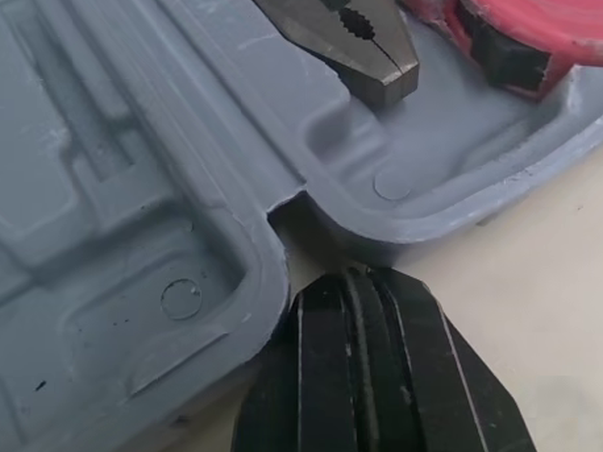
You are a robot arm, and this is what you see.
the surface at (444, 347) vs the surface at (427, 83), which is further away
surface at (427, 83)
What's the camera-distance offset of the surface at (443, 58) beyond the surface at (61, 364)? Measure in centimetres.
2.5
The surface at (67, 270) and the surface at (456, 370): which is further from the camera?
surface at (67, 270)
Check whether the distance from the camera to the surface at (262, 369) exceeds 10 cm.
No
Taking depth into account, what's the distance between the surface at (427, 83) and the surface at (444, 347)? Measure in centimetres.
6.8
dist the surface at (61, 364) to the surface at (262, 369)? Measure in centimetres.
4.3
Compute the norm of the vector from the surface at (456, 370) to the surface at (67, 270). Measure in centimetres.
7.3
